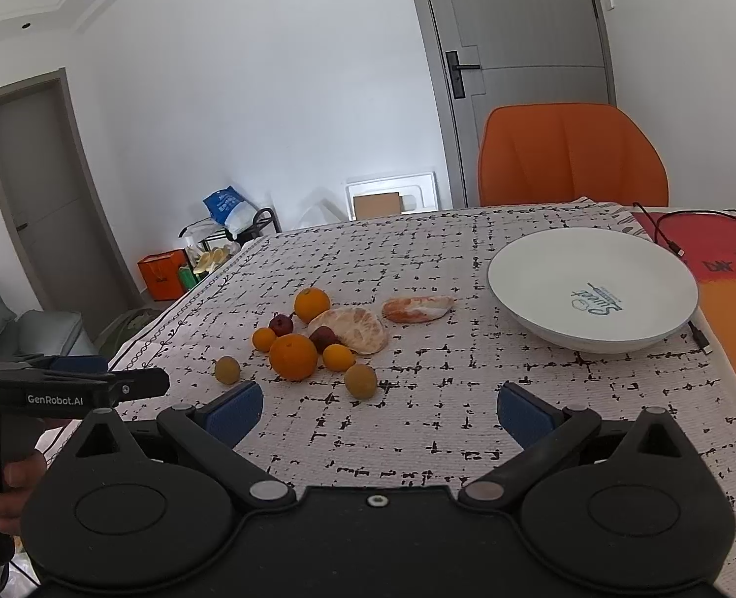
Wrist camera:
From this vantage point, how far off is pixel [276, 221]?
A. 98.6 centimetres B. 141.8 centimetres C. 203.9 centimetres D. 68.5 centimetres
C
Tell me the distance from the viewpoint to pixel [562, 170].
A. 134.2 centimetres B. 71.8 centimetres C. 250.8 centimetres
B
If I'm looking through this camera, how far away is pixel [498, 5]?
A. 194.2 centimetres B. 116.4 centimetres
B
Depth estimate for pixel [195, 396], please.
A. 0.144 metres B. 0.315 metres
B
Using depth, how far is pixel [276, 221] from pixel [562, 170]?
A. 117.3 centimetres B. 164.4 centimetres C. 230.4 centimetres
B
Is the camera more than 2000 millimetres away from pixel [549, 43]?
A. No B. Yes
A
